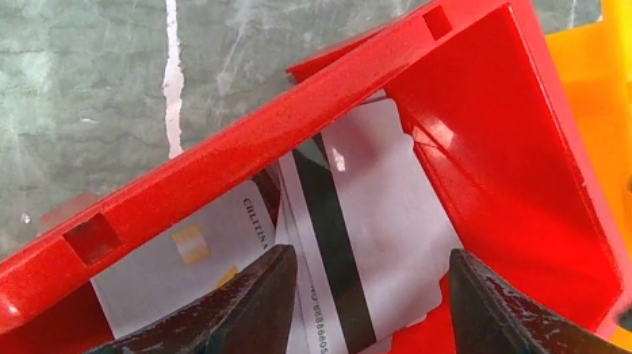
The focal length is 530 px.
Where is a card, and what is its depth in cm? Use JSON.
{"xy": [198, 254], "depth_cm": 16.5}
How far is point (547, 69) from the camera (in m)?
0.15
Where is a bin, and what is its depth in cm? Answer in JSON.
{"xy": [466, 69], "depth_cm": 16.6}
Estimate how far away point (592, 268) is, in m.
0.18
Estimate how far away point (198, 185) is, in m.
0.10
